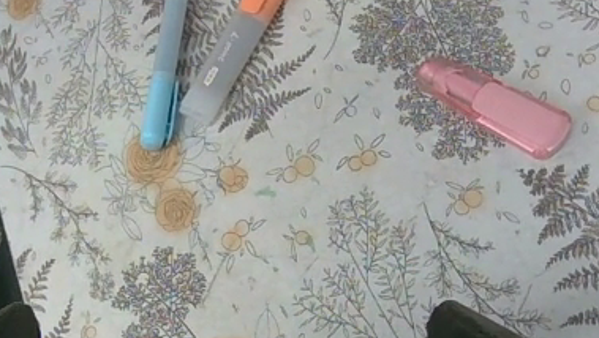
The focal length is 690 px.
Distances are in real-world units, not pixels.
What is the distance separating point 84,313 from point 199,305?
76mm

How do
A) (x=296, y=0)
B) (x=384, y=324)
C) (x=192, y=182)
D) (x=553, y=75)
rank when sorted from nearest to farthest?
(x=384, y=324) → (x=553, y=75) → (x=192, y=182) → (x=296, y=0)

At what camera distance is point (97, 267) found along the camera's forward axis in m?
0.410

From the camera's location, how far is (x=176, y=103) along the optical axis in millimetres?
425

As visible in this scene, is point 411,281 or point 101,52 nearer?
point 411,281

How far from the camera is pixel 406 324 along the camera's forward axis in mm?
357

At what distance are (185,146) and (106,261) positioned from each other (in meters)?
0.087

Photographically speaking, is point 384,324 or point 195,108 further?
point 195,108

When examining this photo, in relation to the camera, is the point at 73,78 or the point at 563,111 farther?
the point at 73,78

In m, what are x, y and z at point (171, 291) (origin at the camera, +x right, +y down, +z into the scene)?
(-0.076, 0.072, 0.394)

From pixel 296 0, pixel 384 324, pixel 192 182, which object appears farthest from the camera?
pixel 296 0

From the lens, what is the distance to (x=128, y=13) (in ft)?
1.548

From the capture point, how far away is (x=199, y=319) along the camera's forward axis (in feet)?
1.257

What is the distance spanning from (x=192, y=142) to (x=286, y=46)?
3.29 inches

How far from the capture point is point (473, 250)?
0.364 metres

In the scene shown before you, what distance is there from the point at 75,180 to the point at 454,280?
244 mm

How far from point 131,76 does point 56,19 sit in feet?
0.278

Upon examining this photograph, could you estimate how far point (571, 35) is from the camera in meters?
0.393

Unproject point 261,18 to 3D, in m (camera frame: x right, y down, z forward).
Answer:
(-0.025, -0.092, 0.430)

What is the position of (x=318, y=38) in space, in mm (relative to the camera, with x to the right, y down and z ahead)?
(10, -79, 430)

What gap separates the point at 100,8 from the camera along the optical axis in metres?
0.480

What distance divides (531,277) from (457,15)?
15.8 cm

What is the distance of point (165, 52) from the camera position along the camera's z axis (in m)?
0.431
